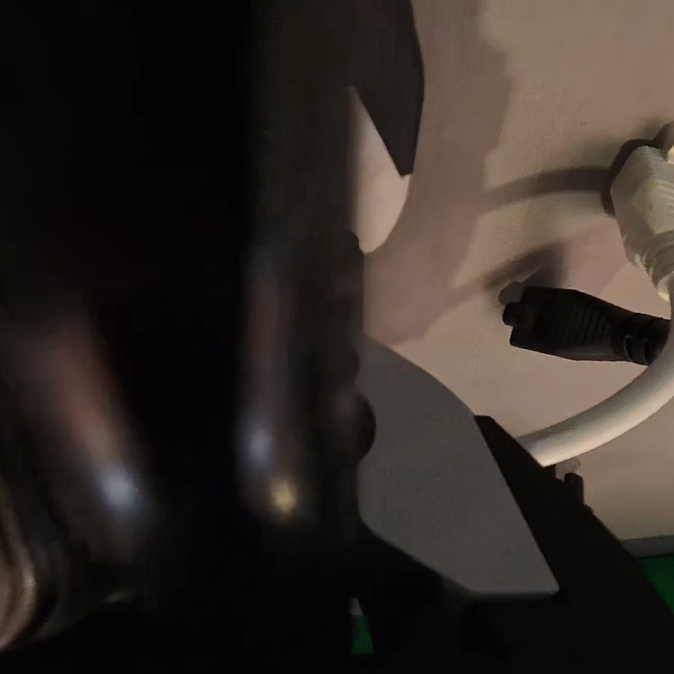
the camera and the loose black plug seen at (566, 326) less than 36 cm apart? Yes.
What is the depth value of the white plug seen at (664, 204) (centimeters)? The camera is 16.2 cm from the white plug seen at (664, 204).
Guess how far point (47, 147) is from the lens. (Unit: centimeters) Around 3.5 cm.
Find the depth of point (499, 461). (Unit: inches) 3.4 in, roughly.
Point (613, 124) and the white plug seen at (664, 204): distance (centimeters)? Around 4.1 cm.
